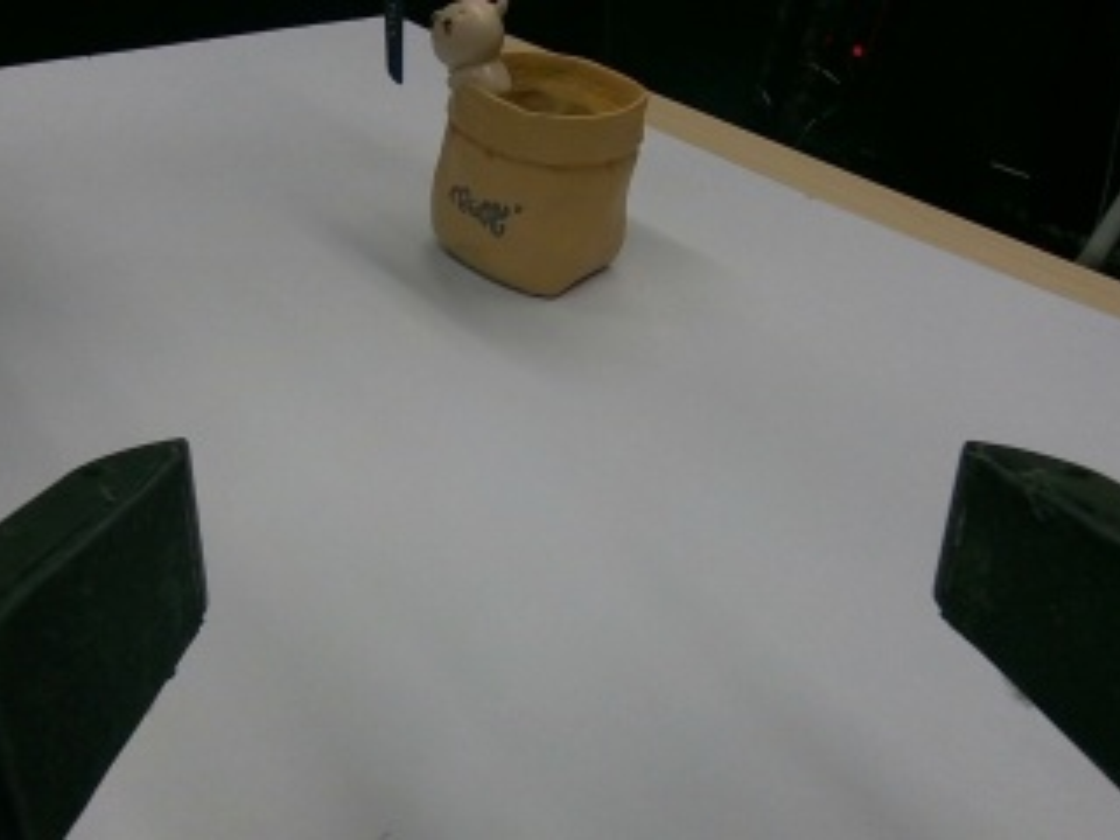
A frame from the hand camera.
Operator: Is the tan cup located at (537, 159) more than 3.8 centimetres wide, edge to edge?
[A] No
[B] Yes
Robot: B
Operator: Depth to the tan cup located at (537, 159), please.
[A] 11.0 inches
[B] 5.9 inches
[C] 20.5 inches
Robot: A
